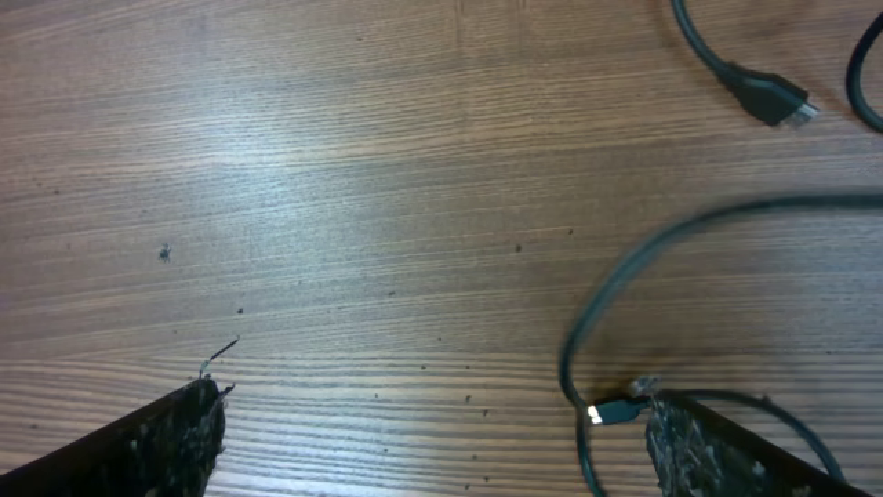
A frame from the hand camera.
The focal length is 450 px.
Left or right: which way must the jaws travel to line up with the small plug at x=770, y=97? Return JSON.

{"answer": "right"}

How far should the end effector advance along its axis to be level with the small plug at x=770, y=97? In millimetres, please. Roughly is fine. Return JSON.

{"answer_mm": 185}

